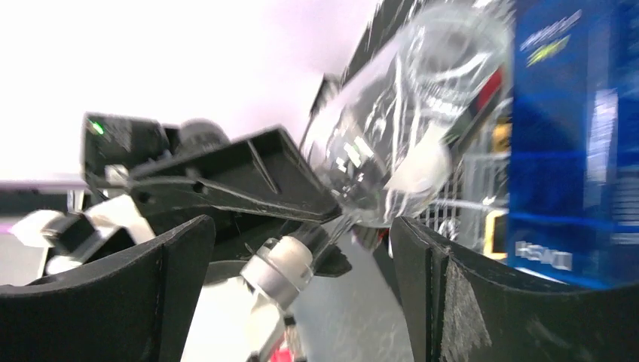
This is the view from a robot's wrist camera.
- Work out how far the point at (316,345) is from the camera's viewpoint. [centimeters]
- about 71.7 centimeters
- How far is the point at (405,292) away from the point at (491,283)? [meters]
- about 0.062 meters
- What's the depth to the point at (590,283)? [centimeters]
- about 14.7 centimeters
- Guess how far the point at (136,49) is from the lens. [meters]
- about 0.533 meters
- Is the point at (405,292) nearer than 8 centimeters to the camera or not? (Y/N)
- N
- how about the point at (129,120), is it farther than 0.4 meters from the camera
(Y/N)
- N
